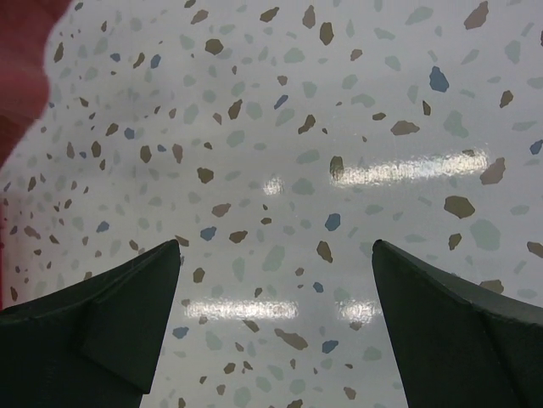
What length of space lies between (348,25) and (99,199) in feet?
1.015

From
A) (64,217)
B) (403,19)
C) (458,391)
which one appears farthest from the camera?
(64,217)

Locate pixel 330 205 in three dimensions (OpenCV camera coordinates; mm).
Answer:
(44, -3, 283)

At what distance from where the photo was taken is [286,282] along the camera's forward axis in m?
0.293

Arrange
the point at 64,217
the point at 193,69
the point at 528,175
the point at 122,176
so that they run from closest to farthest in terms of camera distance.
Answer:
1. the point at 528,175
2. the point at 193,69
3. the point at 122,176
4. the point at 64,217

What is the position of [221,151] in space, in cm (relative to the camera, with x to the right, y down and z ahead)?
(-5.5, -5.5, 32.0)

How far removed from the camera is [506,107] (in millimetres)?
241

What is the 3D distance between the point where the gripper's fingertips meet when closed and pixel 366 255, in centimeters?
14.3

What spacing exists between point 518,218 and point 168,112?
322 millimetres

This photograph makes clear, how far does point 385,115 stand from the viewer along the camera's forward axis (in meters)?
0.270

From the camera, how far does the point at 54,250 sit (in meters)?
0.390

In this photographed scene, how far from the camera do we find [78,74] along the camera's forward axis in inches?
15.29

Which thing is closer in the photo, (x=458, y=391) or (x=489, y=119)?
(x=458, y=391)

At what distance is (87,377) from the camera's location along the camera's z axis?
7.8 cm

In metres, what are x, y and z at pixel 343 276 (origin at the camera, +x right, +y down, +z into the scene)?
(0.054, 0.056, 0.277)

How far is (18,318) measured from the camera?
6.4cm

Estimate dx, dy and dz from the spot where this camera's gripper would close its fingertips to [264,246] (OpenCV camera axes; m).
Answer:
(-0.011, 0.015, 0.152)

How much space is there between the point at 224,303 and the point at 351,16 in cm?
27.8

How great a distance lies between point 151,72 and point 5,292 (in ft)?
1.092

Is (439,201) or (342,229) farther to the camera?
(342,229)

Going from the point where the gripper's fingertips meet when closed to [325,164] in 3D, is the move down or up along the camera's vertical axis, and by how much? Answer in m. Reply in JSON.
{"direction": "up", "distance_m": 0.056}

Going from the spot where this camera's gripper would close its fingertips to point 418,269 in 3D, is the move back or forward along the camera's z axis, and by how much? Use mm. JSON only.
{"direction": "back", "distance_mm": 44}

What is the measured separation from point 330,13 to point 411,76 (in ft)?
0.301

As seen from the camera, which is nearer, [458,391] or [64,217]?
[458,391]

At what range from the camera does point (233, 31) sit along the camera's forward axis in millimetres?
320

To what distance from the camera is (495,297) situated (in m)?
0.084

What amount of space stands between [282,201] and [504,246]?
0.173 meters
